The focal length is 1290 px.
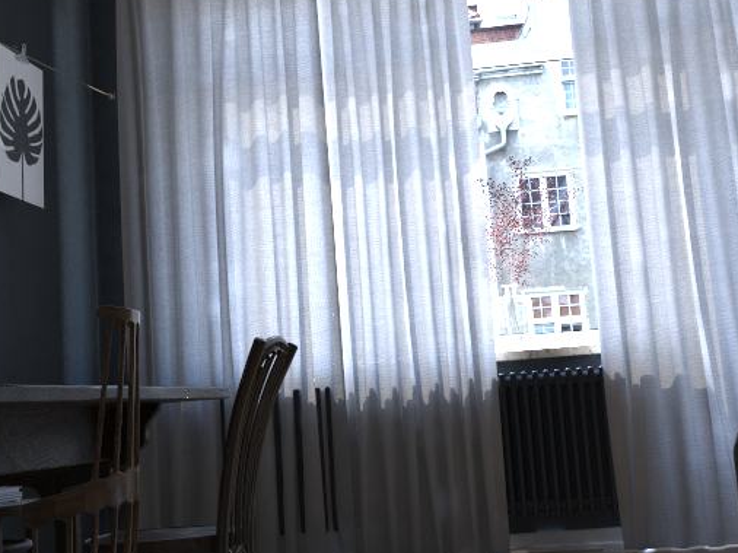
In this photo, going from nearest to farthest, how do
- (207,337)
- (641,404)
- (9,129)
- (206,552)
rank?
(206,552)
(9,129)
(641,404)
(207,337)

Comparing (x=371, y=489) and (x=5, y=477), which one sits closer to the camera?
(x=5, y=477)

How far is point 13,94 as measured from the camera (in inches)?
195

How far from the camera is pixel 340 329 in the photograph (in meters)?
5.51

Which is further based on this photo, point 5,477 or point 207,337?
point 207,337

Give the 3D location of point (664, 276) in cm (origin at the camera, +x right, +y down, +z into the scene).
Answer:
(122, 0, 532)

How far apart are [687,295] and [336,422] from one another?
155 cm

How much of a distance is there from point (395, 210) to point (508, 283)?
678mm

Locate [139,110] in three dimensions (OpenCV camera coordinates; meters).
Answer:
(-1.03, -0.74, 5.78)

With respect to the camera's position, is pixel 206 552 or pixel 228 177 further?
pixel 228 177

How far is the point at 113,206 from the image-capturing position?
234 inches

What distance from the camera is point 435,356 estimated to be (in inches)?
215

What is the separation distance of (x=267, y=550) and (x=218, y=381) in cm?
74

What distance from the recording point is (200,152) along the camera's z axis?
572 centimetres

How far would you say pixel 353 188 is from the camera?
219 inches

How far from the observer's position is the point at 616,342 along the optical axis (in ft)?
17.5

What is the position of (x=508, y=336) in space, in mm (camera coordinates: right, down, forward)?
(597, 254, 5560)

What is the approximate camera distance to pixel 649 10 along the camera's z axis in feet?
17.7

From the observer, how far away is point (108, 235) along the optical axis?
594 centimetres

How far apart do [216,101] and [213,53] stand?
8.7 inches

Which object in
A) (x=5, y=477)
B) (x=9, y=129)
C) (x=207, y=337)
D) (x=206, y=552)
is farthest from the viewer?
(x=207, y=337)

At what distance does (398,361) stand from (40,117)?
1.77 m

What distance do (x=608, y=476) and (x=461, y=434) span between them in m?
0.65
